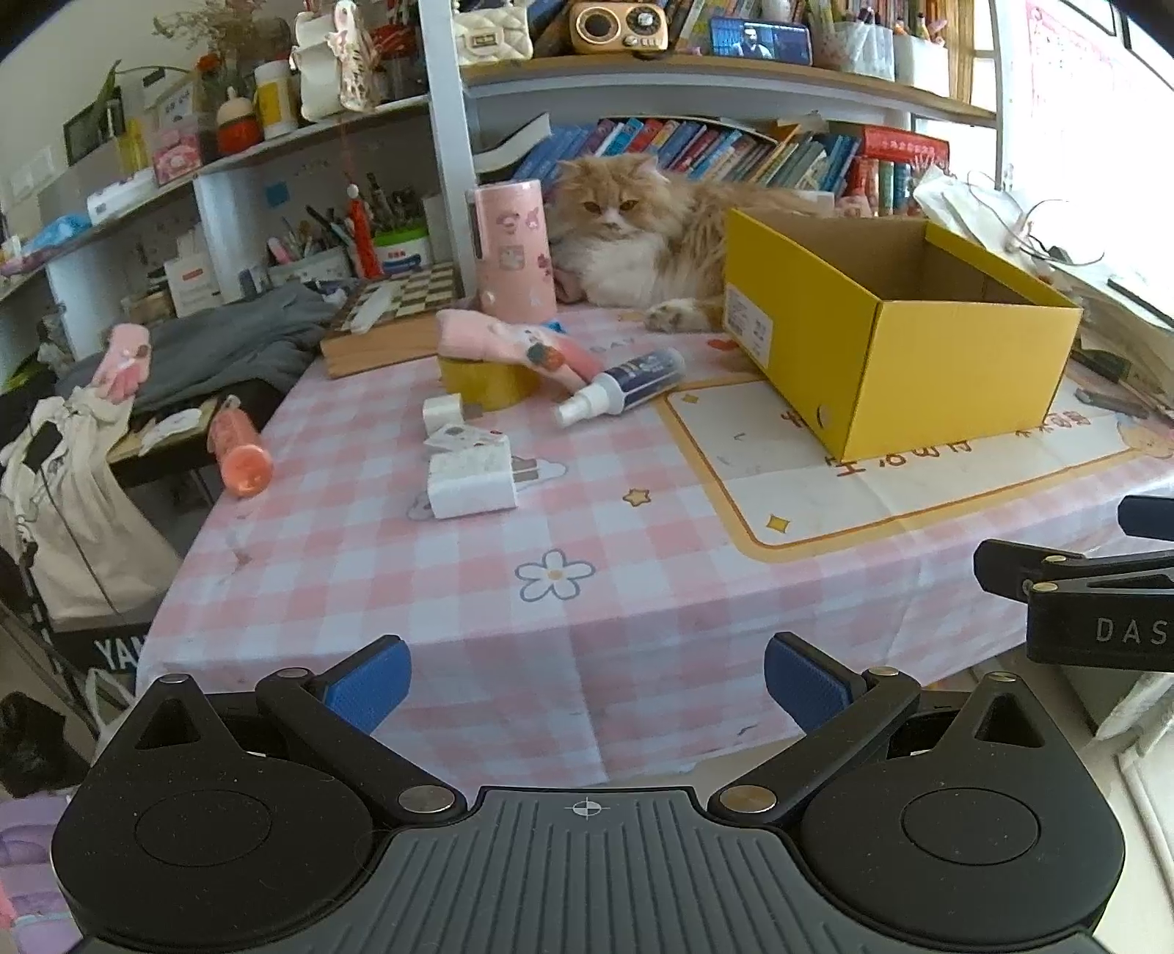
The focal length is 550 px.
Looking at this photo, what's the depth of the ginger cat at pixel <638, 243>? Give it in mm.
581 mm
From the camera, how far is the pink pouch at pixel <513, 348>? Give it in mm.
397 mm
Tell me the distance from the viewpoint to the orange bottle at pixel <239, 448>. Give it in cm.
34.8 cm
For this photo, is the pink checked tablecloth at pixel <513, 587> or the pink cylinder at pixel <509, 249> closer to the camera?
the pink checked tablecloth
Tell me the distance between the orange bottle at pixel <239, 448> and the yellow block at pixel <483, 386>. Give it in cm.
19.8 cm
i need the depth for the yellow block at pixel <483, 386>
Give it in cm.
41.7 cm
